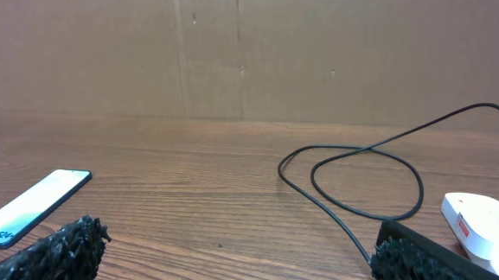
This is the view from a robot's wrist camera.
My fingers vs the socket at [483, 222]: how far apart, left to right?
Right: 9.1 in
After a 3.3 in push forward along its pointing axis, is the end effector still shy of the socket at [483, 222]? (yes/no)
Yes
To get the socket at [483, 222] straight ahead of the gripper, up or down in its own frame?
Down
